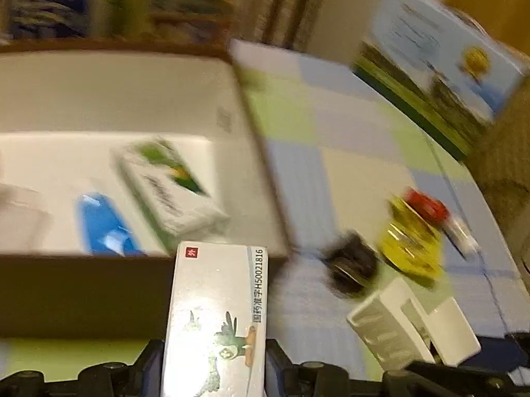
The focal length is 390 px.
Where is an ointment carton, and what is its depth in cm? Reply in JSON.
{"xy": [212, 346], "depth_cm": 13.2}
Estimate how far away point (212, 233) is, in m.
0.345
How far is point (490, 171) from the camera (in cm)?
76.6
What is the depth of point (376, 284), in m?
0.370
